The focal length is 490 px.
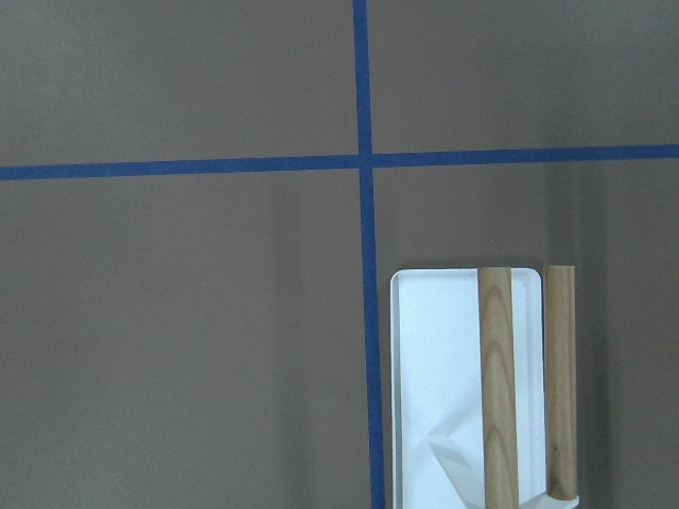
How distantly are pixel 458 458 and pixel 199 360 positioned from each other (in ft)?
0.62

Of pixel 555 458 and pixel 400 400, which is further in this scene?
pixel 400 400

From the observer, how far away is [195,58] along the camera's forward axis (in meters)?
0.36

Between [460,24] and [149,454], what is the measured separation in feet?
1.27

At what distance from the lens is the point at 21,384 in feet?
1.17

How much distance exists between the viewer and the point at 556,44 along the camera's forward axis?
363 millimetres

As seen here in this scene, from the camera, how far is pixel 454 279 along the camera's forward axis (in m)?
0.36

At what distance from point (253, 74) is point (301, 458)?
0.28 meters

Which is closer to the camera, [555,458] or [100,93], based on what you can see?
[555,458]

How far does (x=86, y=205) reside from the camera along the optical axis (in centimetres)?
35.9

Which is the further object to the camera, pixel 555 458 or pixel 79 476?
pixel 79 476

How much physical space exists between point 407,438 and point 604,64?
30.9cm

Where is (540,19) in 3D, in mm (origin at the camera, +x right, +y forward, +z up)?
(148, 364, 176)

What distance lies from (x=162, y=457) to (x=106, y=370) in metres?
0.07

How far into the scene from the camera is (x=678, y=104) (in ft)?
1.19

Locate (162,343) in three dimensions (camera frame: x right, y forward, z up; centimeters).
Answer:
(-12.8, 35.7, -6.2)

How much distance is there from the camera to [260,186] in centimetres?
36.0

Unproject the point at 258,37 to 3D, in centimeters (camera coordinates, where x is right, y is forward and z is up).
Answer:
(-6.0, 36.3, 16.2)

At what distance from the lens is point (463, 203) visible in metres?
0.36

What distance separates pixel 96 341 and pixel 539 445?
32.8cm

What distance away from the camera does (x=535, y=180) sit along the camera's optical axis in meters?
0.36
